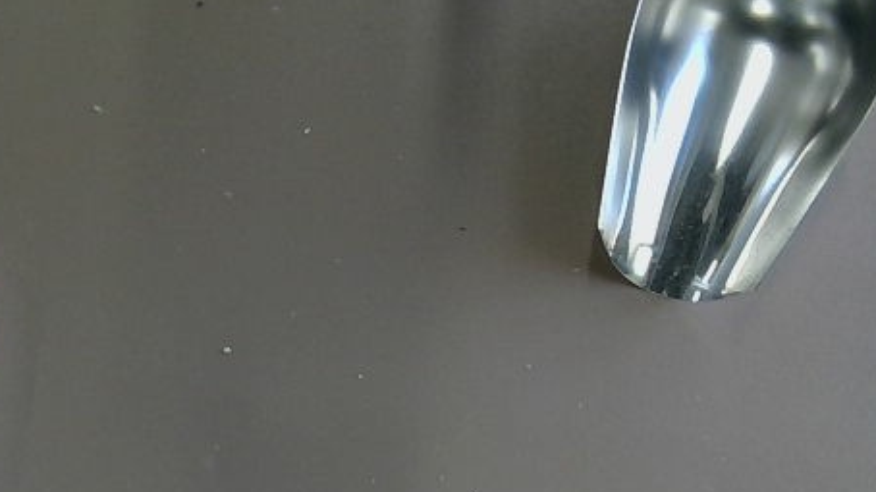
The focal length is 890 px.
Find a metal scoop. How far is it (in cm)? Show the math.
Location: (763, 33)
Opposite edges: (624, 76), (851, 133)
Size in the image = √((851 - 624)² + (133 - 76)²) = 234 px
Physical size ≈ 9.1 cm
Depth = focal length × physical size / size in the image = 890 × 9.1 / 234 = 34.6 cm
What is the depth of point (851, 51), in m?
0.340
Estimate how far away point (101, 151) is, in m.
0.365
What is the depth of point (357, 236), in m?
0.367
